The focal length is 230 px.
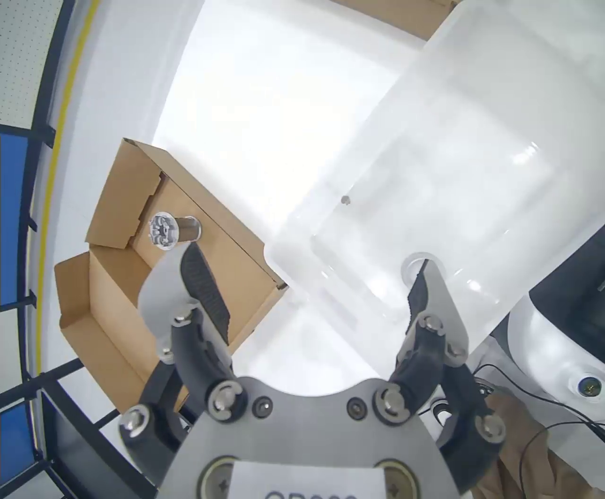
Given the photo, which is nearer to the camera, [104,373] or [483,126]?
[483,126]

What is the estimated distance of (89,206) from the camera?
48.54 inches

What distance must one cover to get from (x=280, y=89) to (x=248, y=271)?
0.854 ft

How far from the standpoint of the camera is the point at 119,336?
1.433 feet

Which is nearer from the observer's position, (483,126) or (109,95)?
(483,126)

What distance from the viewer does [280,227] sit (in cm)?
32.8

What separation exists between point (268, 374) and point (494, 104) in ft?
1.580

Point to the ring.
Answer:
[415, 262]

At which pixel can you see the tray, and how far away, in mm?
(449, 155), 248 mm

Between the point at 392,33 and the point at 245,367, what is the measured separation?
524 millimetres

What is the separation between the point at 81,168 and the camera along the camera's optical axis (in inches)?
47.40

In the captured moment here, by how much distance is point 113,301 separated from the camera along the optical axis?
39.9cm

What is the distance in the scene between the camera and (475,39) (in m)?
0.219

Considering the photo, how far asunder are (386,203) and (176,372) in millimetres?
272

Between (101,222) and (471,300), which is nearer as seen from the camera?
(471,300)

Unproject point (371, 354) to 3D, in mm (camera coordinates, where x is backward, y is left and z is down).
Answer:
(-260, -87, 120)

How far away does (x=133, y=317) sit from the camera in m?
0.383

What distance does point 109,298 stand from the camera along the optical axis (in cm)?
40.4

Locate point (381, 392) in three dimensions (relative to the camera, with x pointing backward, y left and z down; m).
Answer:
(-0.060, -0.023, 0.039)
